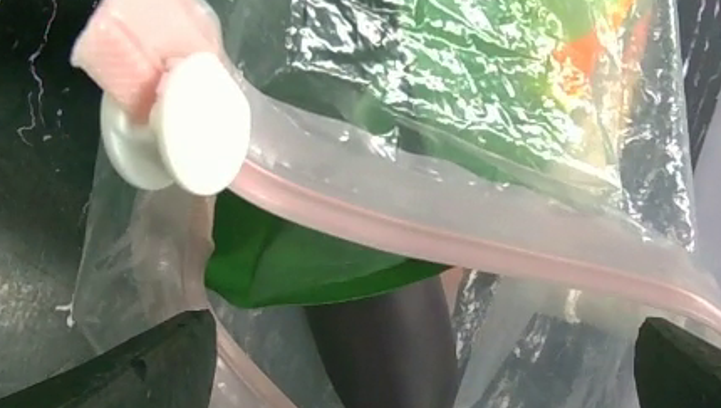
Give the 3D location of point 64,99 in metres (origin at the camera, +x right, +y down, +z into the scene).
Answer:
(-0.096, -0.034, 0.251)

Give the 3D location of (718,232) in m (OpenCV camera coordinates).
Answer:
(0.382, 0.030, 0.736)

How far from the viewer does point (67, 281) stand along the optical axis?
26.5 cm

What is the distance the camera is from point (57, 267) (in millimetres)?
261

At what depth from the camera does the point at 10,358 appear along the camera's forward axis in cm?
25.6

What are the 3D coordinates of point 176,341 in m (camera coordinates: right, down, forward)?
(-0.032, 0.025, 0.132)

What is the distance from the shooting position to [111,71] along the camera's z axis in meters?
0.120

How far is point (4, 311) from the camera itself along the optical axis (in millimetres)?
251

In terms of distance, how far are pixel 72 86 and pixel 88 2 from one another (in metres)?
0.028

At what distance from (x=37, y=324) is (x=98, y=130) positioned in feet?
0.231

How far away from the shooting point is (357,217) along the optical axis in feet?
0.456

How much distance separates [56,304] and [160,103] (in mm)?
170

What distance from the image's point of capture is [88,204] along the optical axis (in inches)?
10.39

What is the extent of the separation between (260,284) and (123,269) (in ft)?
0.385

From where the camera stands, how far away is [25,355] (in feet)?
0.852

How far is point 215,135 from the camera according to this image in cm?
12.4
